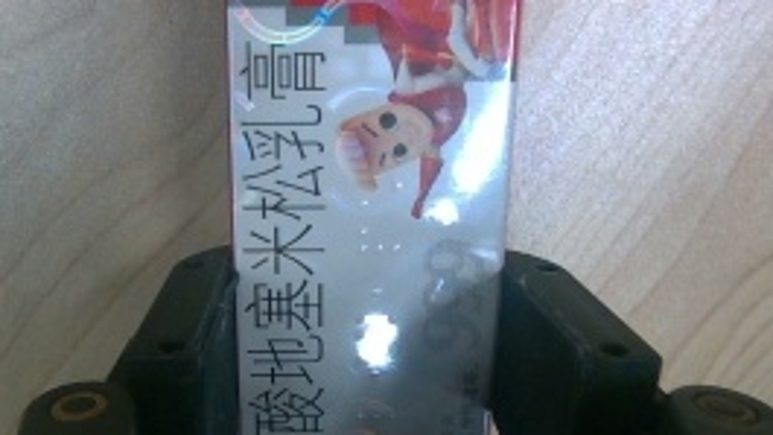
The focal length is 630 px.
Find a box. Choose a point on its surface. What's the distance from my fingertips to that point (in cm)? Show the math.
Where the fingertips would meet: at (363, 317), depth ≈ 11.2 cm
Box: at (371, 13), depth ≈ 7.4 cm
Ahead = object depth - fingertip depth = 7.4 - 11.2 = -3.8 cm
Right of the fingertips ≈ -0.3 cm
Down from the fingertips ≈ -3.8 cm
Distance = √(ahead² + right² + down²) = √((-3.8)² + (-0.3)² + (-3.8)²) = 5.4 cm
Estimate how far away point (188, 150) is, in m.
0.108
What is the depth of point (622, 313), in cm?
11.5
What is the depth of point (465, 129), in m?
0.077
